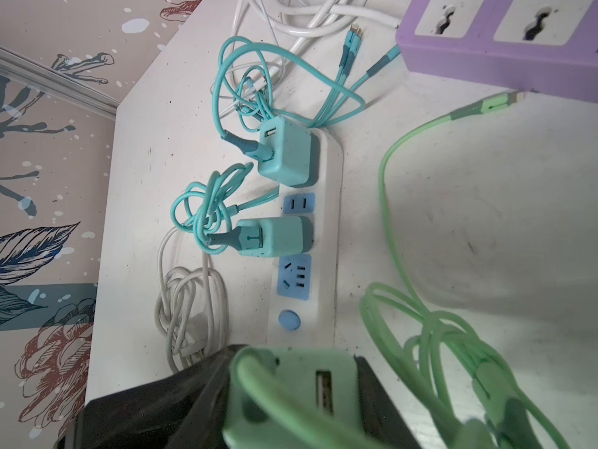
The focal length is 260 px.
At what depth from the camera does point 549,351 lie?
0.14 m

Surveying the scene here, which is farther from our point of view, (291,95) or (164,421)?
(291,95)

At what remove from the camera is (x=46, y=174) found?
2.003 feet

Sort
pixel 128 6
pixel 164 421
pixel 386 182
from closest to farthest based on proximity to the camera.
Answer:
pixel 164 421
pixel 386 182
pixel 128 6

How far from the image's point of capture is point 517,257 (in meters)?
0.16

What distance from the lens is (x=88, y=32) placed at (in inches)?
21.65

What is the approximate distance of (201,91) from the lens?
42.0 cm

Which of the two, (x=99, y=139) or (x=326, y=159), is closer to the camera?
(x=326, y=159)

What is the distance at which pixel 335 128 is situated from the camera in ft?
0.81

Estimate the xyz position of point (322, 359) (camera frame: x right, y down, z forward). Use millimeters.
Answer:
(7, 39, 82)

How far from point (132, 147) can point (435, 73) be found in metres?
0.62

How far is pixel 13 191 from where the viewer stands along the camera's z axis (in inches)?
22.11

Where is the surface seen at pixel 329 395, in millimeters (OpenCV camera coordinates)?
(9, 47, 78)

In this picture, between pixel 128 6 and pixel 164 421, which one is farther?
pixel 128 6

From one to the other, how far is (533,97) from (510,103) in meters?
0.01

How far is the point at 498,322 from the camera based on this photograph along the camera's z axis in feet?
0.52

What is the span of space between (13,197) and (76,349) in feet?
1.14

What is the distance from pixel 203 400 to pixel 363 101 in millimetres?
227

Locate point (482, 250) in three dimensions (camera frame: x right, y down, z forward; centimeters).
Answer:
(11.4, 1.5, 16.7)

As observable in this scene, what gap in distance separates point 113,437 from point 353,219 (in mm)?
192

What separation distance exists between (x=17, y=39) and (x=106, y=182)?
32.2 centimetres

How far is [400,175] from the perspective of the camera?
20.4 cm

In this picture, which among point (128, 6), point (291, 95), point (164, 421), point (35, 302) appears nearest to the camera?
point (164, 421)
